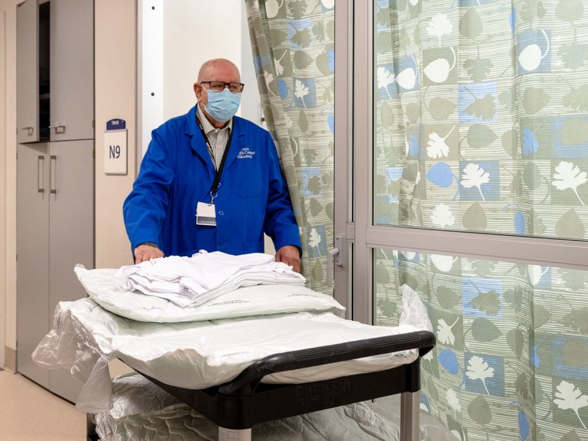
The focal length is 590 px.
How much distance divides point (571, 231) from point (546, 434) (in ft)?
1.65

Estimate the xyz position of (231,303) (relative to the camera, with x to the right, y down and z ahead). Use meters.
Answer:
(-0.14, 0.19, 1.32)

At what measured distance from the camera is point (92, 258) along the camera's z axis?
3095 mm

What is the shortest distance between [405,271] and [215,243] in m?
0.71

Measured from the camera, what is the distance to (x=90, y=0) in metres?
3.06

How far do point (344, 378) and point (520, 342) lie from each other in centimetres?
70

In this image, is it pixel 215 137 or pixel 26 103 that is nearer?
pixel 215 137

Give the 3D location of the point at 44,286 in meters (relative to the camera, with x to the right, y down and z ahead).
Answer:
(-1.48, 0.39, 3.51)

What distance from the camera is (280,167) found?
7.16 feet

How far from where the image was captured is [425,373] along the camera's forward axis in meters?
1.71

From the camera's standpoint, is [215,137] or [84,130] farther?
[84,130]

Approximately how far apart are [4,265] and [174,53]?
6.93 feet

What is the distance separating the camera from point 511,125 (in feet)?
4.96

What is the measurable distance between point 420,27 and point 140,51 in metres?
1.54

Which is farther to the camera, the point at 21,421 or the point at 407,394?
the point at 21,421

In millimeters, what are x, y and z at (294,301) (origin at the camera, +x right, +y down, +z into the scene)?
(0, 188, 1362)

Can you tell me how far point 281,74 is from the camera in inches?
84.7

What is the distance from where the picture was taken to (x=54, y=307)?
11.2 feet

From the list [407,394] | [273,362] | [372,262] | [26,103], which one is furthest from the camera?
[26,103]

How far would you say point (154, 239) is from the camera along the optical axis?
1.83m

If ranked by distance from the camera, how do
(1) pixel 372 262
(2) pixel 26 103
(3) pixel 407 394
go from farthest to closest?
1. (2) pixel 26 103
2. (1) pixel 372 262
3. (3) pixel 407 394

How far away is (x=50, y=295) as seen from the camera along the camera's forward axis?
11.3ft

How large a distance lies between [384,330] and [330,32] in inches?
49.0
